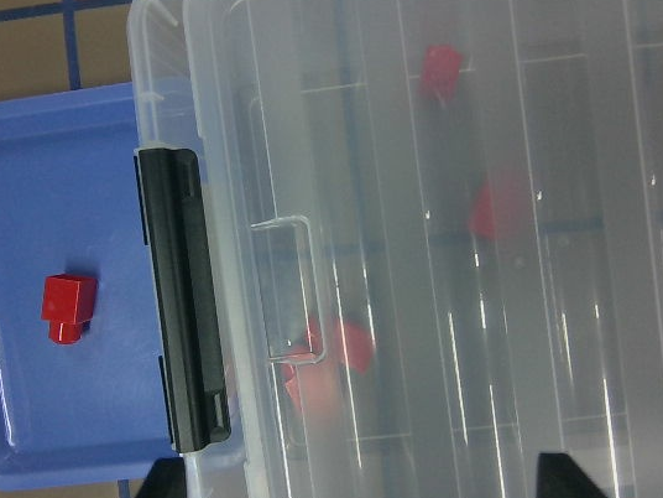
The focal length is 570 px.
How far off is the surface at 116,167 from the surface at 160,401? Roughly is fine. -> 8 in.
Estimate how far from the lens the surface at 160,401 is. Roughly is fine. -> 20 in.
So how far away from us is the surface at 116,167 in this picture? Roughly is fine. -> 20 in.
How far away does the surface at 108,278 sit from the point where this was shot? Roughly is fine. -> 20 in.
Give me the range from the camera to the surface at 17,325. Roughly is fine. -> 20 in.
What's the depth to the surface at 93,374? Roughly is fine. -> 20 in.
How far into the scene is the surface at 32,226, counting from the camera? Roughly is fine. -> 20 in.
